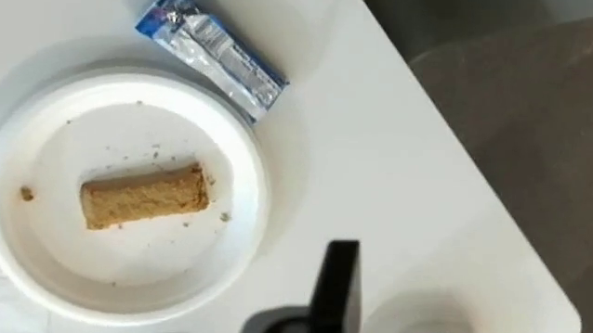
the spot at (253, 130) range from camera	625 millimeters
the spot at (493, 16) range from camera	846 millimeters
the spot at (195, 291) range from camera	635 millimeters
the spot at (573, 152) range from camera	1646 millimeters
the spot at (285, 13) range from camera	613 millimeters
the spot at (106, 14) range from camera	578 millimeters
